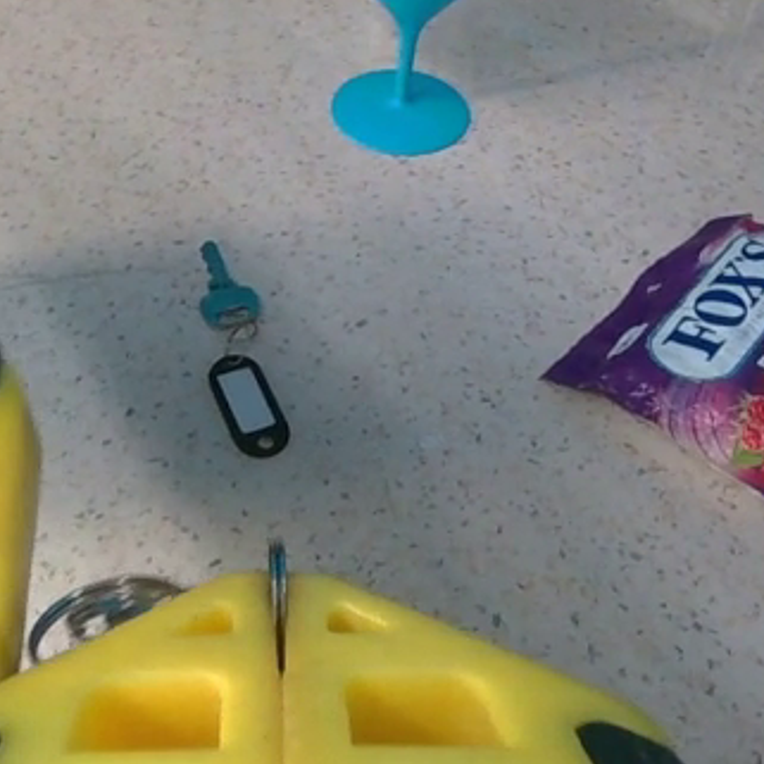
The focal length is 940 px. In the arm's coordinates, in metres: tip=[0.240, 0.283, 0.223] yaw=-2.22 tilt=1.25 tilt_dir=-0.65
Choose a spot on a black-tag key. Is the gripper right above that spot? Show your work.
Black-tag key: pixel (248, 403)
Where the gripper would land: below the picture
Gap right in the picture ≈ -0.009 m
Gap up in the picture ≈ 0.187 m
Picture right, in the arm's axes = (cos(yaw), sin(yaw)) = (cos(-2.22), sin(-2.22)) = (-0.605, -0.797)
Picture up, in the arm's axes = (-sin(yaw), cos(yaw)) = (0.797, -0.605)
Move = gap right · picture right + gap up · picture up = -0.009 · (-0.605, -0.797) + 0.187 · (0.797, -0.605) = (0.154, -0.106) m
Goal = tip + move = (0.240, 0.283) + (0.154, -0.106) = (0.394, 0.177) m
Length of the move = √(0.154² + (-0.106)²) = 0.187 m
Lined up (within 0.02 m)? 0.187 ≥ 0.02, so no
